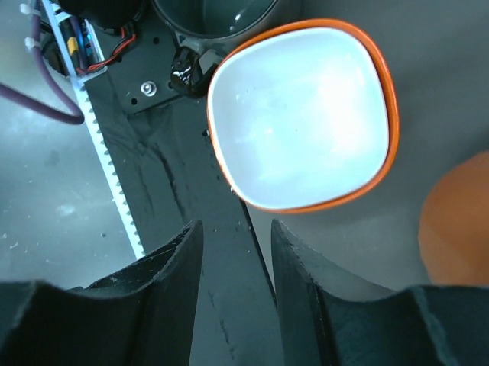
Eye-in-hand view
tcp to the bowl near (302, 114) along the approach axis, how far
8.6 cm
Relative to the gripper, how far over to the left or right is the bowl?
4.4 cm to the right
